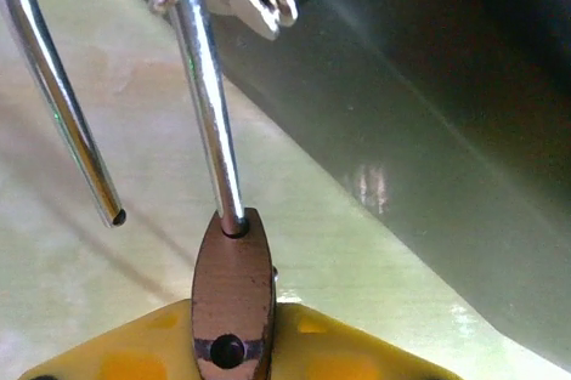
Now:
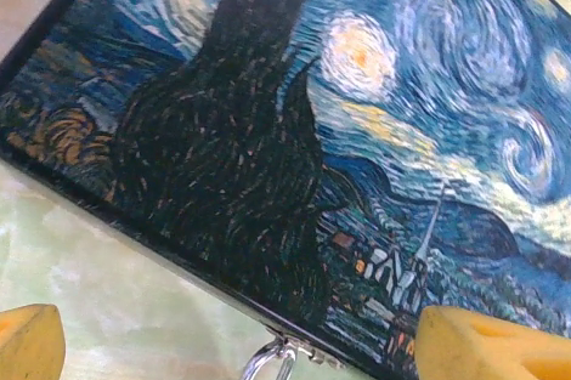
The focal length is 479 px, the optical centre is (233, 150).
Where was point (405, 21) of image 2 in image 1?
out of view
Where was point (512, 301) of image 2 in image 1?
out of view
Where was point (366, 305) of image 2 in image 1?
out of view
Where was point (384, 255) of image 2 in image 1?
out of view
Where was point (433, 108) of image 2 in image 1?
out of view
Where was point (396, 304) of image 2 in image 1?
out of view
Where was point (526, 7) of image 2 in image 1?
out of view
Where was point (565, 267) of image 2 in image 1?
out of view
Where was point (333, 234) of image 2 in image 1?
out of view
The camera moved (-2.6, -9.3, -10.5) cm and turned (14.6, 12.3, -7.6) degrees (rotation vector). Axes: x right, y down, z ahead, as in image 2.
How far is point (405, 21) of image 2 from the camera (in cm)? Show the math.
In image 1: out of view, so can't triangulate
Depth ≈ 17.2 cm
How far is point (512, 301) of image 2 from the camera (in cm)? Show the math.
In image 1: out of view, so can't triangulate
Depth ≈ 17.1 cm
